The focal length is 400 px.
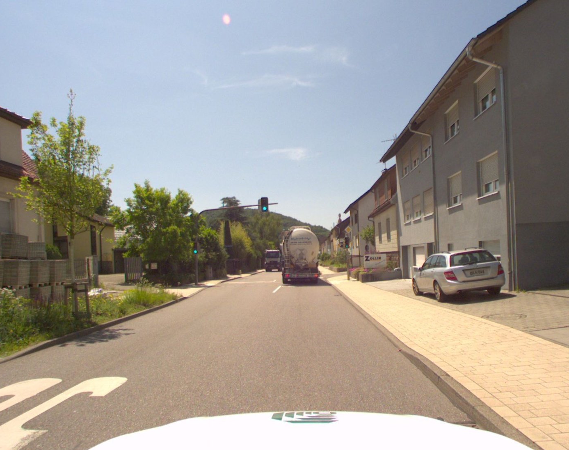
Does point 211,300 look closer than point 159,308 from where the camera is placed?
No

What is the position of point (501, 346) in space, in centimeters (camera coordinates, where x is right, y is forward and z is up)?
(318, 559, -177)

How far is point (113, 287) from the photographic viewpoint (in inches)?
927

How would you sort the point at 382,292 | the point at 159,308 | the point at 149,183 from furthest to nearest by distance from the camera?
the point at 149,183
the point at 382,292
the point at 159,308

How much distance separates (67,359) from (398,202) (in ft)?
73.9

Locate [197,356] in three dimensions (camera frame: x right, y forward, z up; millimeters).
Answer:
(-1417, 6356, -2114)

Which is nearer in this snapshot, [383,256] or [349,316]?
[349,316]

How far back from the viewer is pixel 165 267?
28.8m

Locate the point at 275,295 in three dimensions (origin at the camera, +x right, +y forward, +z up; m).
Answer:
(-0.38, 18.36, -3.26)

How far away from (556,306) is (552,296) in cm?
149

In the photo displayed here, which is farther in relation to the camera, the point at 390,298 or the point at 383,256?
the point at 383,256

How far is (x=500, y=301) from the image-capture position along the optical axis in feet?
31.9

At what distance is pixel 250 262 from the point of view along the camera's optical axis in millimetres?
60879

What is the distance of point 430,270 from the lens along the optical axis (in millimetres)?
11790

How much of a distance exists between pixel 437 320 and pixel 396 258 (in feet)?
61.3

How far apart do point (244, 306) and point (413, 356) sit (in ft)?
29.1

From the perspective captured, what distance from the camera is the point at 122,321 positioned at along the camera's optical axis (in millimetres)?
10610

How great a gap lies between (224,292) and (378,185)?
1653 centimetres

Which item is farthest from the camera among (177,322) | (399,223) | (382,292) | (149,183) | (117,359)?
(149,183)

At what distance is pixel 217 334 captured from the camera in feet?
27.5

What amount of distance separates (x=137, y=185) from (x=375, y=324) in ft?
79.5

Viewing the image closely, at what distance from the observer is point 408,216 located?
2381cm

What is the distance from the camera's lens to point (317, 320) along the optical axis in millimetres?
10064
